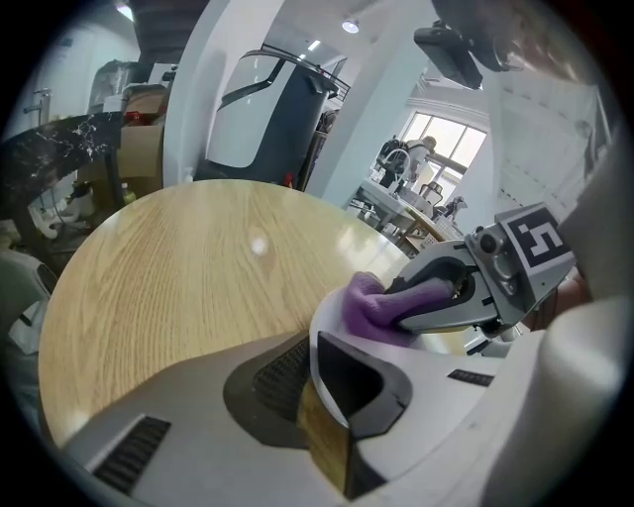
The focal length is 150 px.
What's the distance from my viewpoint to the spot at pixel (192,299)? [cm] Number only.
9.3

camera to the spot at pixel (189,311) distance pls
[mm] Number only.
87

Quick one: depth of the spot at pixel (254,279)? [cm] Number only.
13.3

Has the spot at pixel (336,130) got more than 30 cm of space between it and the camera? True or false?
True.

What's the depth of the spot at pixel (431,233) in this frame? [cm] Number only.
53.5

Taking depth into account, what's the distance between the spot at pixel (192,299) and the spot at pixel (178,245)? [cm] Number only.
6.7

